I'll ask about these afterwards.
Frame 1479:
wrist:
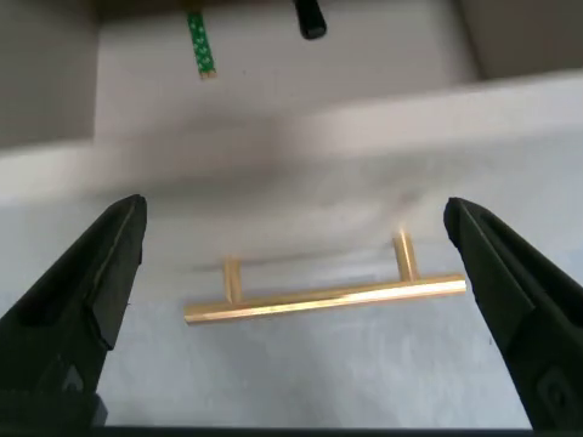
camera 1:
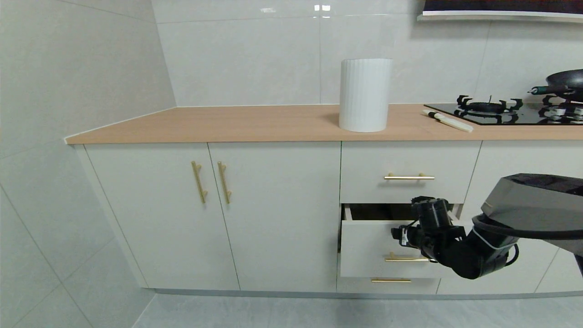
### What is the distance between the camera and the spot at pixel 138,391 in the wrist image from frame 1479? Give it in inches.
23.1

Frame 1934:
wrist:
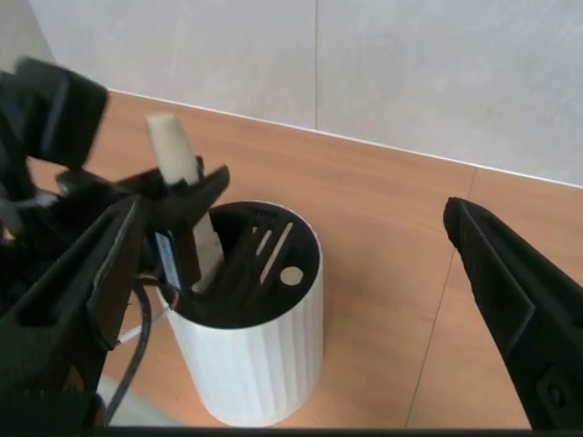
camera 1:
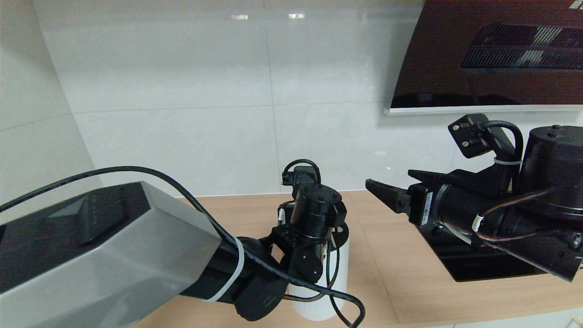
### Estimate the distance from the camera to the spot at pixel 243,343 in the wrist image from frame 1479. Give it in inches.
21.1

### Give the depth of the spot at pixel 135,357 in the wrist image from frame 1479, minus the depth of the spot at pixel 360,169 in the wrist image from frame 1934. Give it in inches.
-5.2

